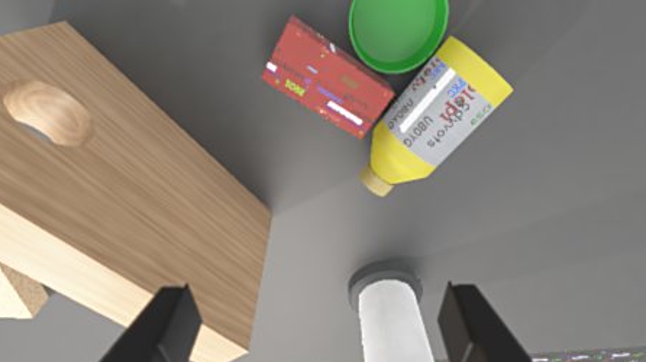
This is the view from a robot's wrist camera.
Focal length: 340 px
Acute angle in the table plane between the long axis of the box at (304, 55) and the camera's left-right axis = 32 degrees
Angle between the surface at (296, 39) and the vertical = 89 degrees
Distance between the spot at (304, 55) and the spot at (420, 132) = 3.8 in
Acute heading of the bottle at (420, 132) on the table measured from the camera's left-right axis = 55 degrees
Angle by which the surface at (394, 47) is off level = 0 degrees
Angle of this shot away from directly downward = 31 degrees
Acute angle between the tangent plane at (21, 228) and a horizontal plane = 1 degree
